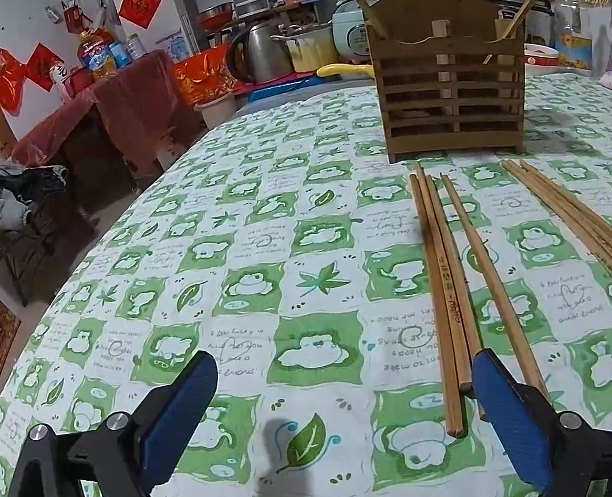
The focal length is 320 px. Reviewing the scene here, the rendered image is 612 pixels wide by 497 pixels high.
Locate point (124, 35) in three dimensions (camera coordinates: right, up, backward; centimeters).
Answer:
(-159.9, 179.2, -196.9)

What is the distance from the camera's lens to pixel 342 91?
60.2 cm

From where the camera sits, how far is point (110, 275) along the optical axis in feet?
0.865

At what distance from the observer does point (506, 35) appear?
7.93 inches

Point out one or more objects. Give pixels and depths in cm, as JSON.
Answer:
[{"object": "slatted wooden utensil holder", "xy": [452, 90], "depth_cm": 24.4}]

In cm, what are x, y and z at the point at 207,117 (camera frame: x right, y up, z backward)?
(-65.6, 84.6, -192.4)

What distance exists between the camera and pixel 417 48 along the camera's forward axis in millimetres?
228

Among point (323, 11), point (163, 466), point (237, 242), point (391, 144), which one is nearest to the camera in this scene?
point (163, 466)

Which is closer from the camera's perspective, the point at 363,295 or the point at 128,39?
the point at 363,295

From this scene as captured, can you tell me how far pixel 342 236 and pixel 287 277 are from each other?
1.91 inches

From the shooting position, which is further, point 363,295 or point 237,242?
point 237,242

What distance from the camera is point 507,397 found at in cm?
7.4

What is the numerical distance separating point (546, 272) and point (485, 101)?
0.181 meters

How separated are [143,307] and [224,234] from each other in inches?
3.50

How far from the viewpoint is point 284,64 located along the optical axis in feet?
3.201

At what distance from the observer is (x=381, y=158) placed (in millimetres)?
304

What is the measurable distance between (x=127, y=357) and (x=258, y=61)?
1050 mm

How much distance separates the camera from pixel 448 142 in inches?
10.84
